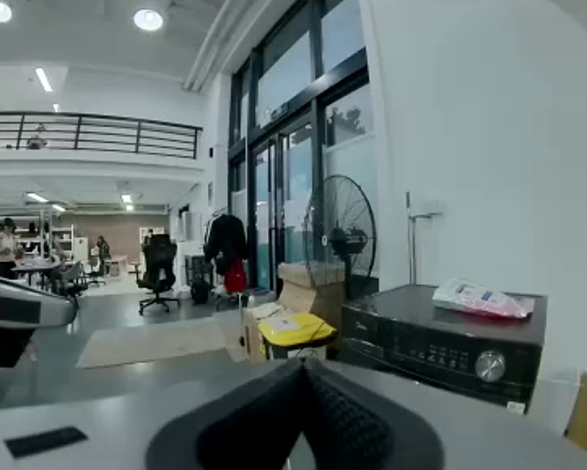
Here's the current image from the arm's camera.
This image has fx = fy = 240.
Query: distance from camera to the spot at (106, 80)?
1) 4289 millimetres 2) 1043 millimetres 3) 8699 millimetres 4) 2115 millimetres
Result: 1
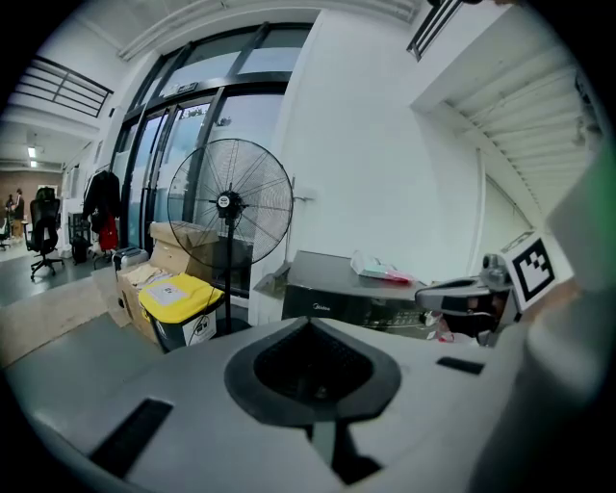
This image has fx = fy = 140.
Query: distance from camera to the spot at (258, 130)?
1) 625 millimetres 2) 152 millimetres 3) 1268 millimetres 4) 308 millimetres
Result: 3
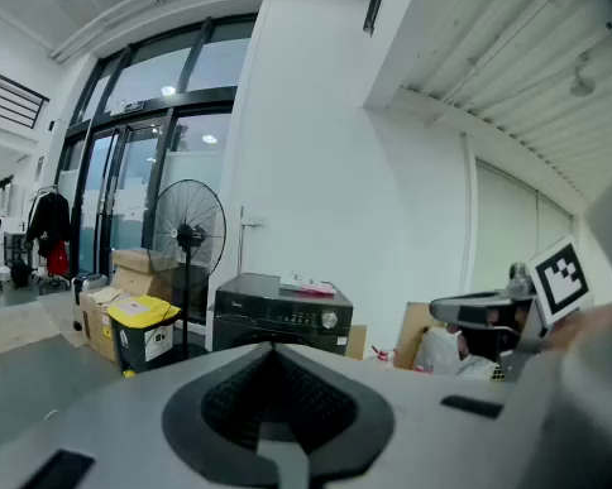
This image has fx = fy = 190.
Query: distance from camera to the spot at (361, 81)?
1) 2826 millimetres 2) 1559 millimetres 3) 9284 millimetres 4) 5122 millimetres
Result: 2
